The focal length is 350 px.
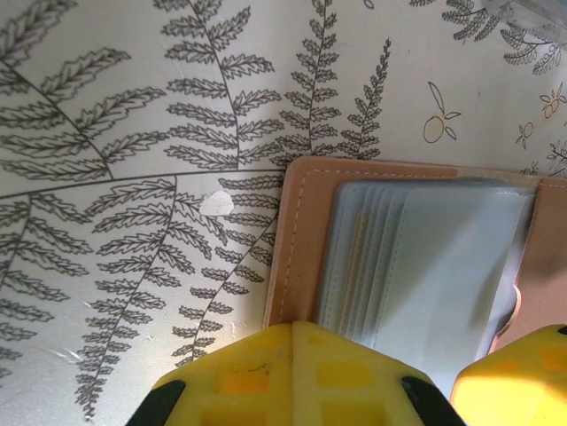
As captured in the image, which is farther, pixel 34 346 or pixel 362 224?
pixel 362 224

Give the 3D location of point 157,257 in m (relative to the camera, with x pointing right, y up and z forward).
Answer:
(-0.027, -0.009, 0.072)

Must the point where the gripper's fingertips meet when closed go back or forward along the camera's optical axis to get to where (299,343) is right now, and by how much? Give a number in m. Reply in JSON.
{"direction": "back", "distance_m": 0.017}

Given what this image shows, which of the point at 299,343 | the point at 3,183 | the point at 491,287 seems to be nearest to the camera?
the point at 3,183

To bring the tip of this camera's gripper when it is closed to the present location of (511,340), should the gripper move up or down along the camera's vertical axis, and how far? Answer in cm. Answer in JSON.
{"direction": "down", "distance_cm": 2.0}

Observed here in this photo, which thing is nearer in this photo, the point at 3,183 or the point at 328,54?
the point at 3,183

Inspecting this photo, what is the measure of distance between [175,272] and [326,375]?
0.128 feet

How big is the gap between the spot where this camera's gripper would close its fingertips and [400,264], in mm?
36

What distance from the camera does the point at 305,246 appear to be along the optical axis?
85mm

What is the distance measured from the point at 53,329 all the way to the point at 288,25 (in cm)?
7.7

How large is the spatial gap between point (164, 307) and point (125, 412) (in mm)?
28

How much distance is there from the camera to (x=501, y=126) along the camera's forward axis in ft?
0.39

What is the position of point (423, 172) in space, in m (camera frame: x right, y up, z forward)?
(0.039, 0.012, 0.098)

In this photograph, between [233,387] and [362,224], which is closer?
[233,387]

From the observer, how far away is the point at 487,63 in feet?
0.34

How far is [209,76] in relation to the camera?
0.07m

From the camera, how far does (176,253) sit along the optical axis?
0.244 ft

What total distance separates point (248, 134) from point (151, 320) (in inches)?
1.82

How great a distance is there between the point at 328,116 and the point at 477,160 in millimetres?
65

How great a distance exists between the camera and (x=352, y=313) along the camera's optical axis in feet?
0.31

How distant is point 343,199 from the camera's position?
0.275 feet

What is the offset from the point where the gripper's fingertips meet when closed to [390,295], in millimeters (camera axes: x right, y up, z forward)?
(27, 11, 3)

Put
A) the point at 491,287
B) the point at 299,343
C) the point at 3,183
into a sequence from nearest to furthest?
the point at 3,183 < the point at 299,343 < the point at 491,287

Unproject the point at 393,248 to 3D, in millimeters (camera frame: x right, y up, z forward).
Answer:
(29, -9, 92)

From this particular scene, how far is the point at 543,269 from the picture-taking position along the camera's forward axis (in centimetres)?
14.2

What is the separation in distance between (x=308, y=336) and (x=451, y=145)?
0.07m

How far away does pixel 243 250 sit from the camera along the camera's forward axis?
0.270ft
